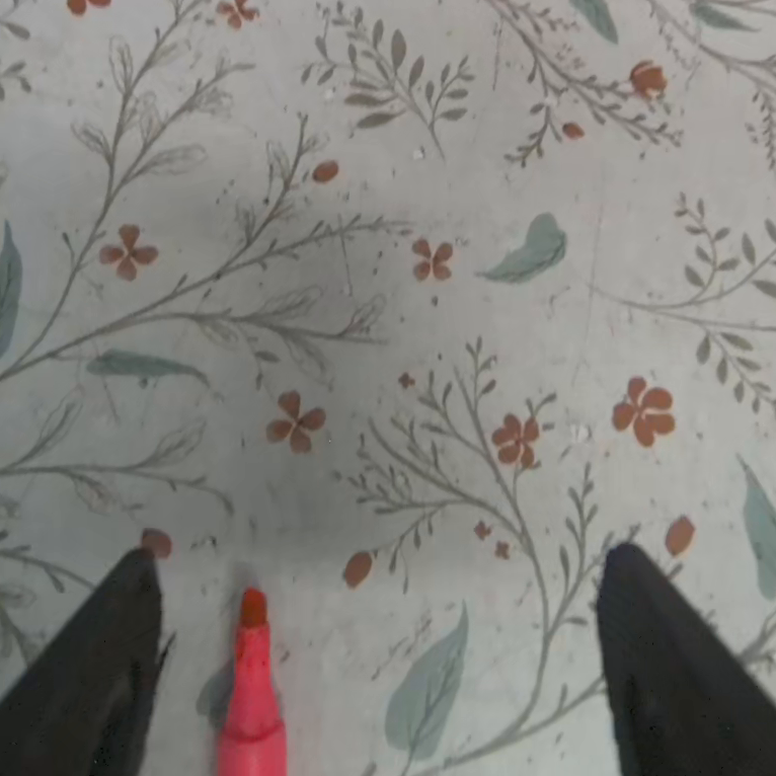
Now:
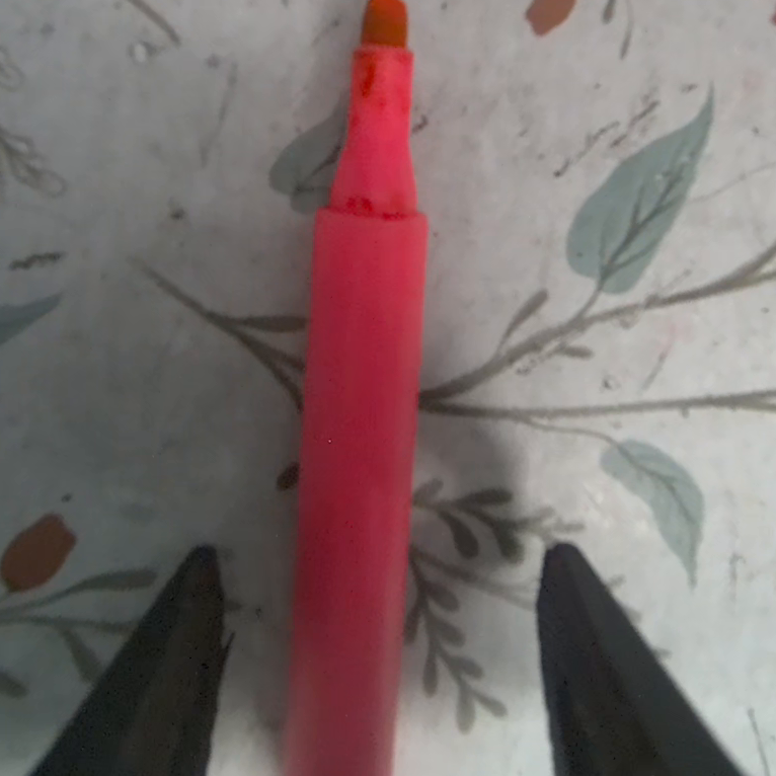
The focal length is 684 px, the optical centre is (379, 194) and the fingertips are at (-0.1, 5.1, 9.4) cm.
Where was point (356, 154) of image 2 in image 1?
[237, 697]
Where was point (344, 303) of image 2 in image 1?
out of view
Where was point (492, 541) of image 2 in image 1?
out of view
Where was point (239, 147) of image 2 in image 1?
[178, 687]
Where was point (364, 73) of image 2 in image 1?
[241, 643]
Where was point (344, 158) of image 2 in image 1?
[232, 699]
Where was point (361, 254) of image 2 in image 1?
[241, 767]
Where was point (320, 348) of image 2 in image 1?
out of view
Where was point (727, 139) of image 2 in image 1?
[480, 636]
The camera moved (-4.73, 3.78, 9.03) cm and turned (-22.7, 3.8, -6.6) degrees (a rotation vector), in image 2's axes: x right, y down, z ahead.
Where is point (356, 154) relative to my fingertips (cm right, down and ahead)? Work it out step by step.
Same point in image 1: (237, 697)
Lens distortion: small, but non-square pixels can throw off triangulation
Estimated depth: about 8.5 cm
Right of the camera = (x - centre x) * depth / focal length = (356 - 379) * 8.5 / 684 = -0.3 cm
Down from the camera = (y - centre y) * depth / focal length = (154 - 194) * 8.5 / 684 = -0.5 cm
Offset = (right, down, depth) - fingertips = (-0.3, -0.5, 8.5) - (-0.1, 5.1, 9.4) = (-0.2, -5.6, -0.9) cm
Between the fingers? no
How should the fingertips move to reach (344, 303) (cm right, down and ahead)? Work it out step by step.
Same point in image 1: out of view, so can't triangulate
Estimated depth: about 8.4 cm
Right of the camera = (x - centre x) * depth / focal length = (344 - 379) * 8.4 / 684 = -0.4 cm
Down from the camera = (y - centre y) * depth / focal length = (303 - 194) * 8.4 / 684 = 1.3 cm
Offset = (right, down, depth) - fingertips = (-0.4, 1.3, 8.4) - (-0.1, 5.1, 9.4) = (-0.3, -3.8, -1.0) cm
Between the fingers? no
